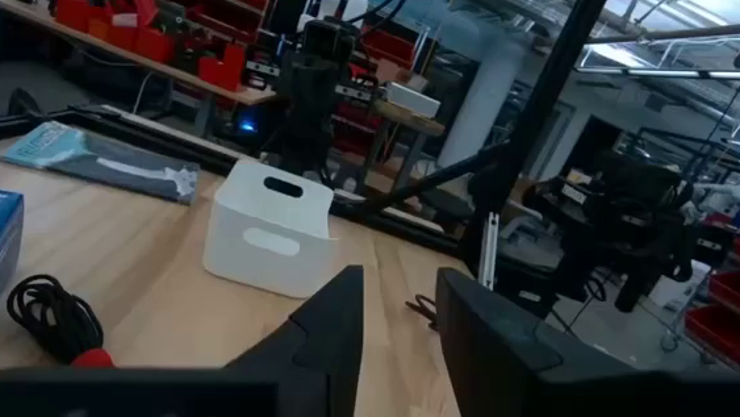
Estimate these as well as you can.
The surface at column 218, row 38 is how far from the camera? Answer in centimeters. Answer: 201.9 centimeters
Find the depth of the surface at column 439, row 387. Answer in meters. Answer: 0.422 meters
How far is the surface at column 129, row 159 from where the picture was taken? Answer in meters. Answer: 0.619 meters
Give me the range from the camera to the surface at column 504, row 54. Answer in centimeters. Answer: 417.4 centimeters
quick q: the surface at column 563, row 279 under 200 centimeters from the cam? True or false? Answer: true
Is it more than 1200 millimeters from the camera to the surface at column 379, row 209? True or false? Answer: false
